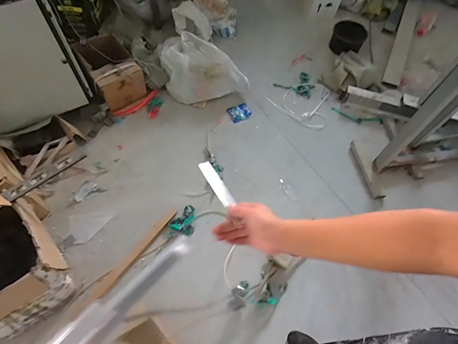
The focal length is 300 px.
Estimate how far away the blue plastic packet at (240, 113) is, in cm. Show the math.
Edges: (229, 116), (250, 109)
Real size: about 12.7 cm
Size in pixels = sqrt((250 - 229)^2 + (116 - 109)^2) = 22 px
Depth = focal length * real size / size in pixels = 300 * 12.7 / 22 = 173.2 cm
